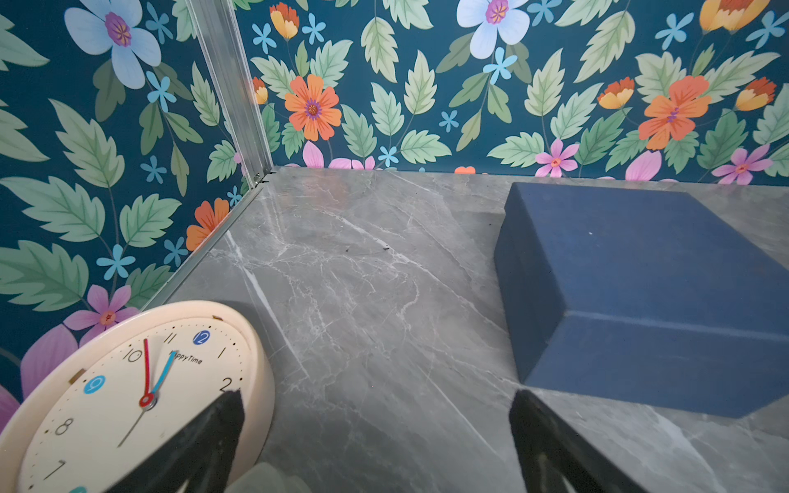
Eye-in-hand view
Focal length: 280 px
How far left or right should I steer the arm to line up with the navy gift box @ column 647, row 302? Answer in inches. 5.5 in to the right.
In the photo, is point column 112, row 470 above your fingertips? No.
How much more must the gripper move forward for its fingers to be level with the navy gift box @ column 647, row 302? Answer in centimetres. Approximately 5.3 cm.
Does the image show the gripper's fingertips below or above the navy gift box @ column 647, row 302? Below.
